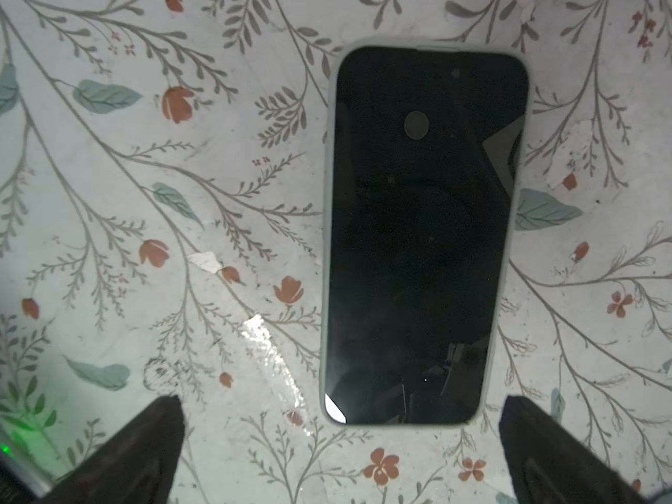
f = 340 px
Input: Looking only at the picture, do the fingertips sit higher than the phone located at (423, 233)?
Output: No.
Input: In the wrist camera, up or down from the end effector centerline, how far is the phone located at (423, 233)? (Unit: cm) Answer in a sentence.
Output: Offset is 1.8 cm up.
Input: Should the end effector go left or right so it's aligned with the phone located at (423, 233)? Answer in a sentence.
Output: The answer is right.
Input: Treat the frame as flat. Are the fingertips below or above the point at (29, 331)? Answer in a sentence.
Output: The fingertips appear below the point at (29, 331) in the frame.
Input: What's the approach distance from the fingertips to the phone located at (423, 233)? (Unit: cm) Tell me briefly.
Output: 6.3 cm.
